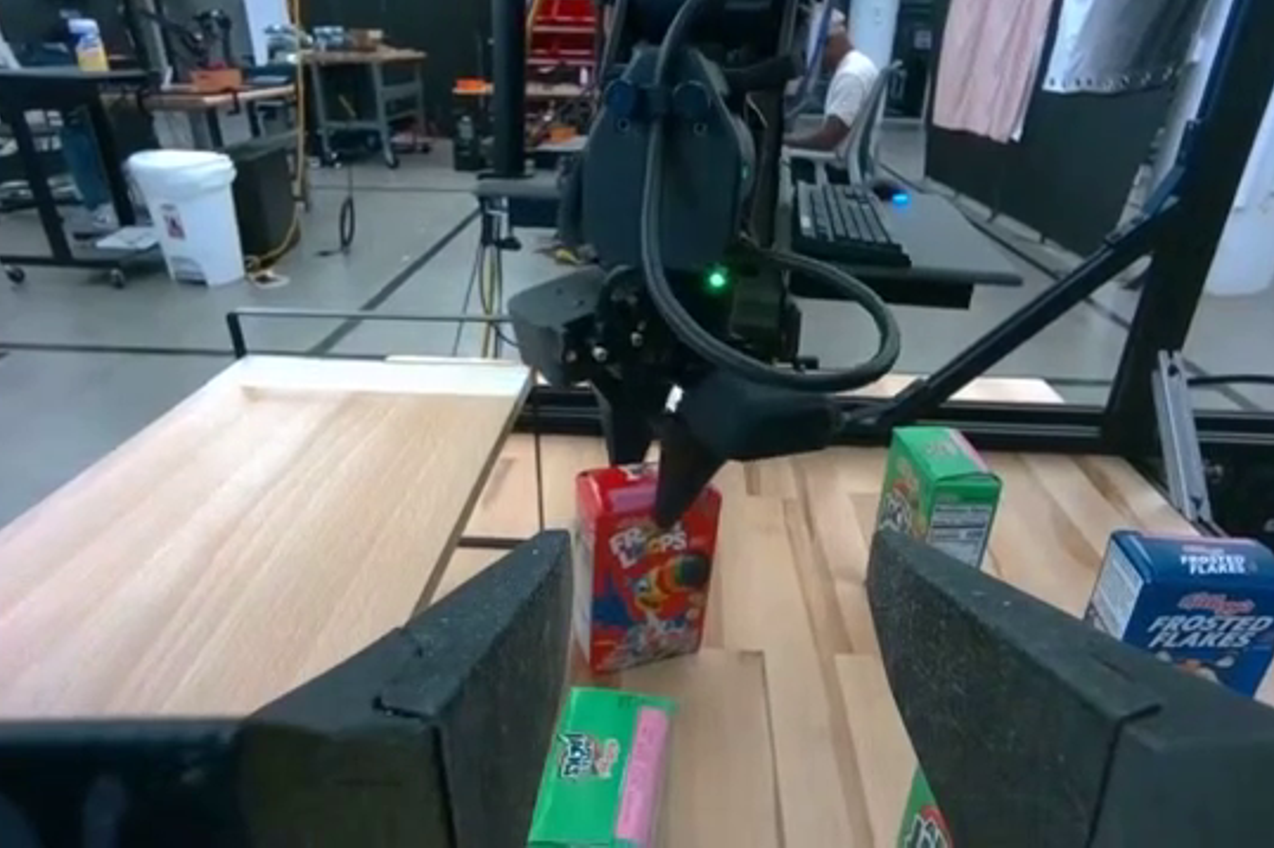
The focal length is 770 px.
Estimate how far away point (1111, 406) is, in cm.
70.6
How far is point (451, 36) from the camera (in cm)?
549.8
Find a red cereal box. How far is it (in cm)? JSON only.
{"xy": [638, 562], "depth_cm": 42.4}
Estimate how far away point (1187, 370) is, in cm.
70.7
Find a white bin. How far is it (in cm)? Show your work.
Location: (185, 176)
Endpoints: (180, 150), (191, 280)
Size in pixels = √((191 − 180)² + (280 − 150)²) = 130 px
Real size ≈ 59.9 cm
Distance from the camera = focal length × real size ÷ size in pixels = 770 × 59.9 ÷ 130 = 354.8 cm
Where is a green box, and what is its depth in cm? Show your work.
Location: (938, 505)
Endpoints: (886, 476), (996, 507)
Size in pixels = √((996 − 886)² + (507 − 476)²) = 114 px
Real size ≈ 7.1 cm
Distance from the camera = focal length × real size ÷ size in pixels = 770 × 7.1 ÷ 114 = 48.0 cm
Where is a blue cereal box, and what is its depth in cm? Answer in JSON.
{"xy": [1197, 600], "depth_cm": 36.3}
